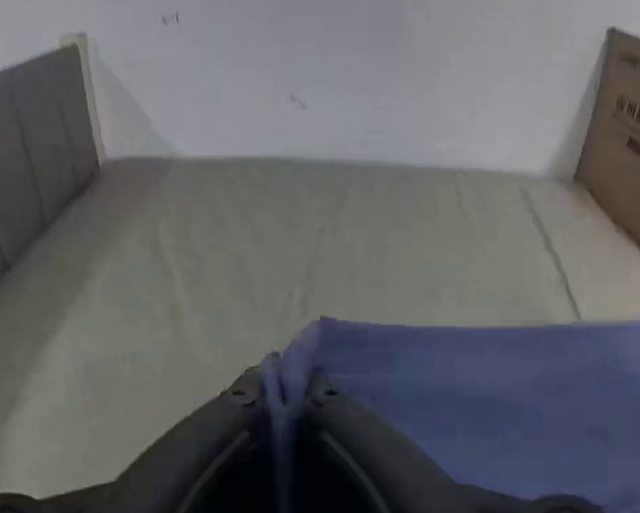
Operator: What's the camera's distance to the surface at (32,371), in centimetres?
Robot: 45.5 centimetres
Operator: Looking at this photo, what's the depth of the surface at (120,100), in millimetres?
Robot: 933 millimetres
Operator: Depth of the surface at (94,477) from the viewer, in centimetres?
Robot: 36.2 centimetres
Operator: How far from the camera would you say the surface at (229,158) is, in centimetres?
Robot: 104.9 centimetres
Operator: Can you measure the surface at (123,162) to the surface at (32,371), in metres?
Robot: 0.740 metres
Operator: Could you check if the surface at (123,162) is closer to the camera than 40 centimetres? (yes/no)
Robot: no
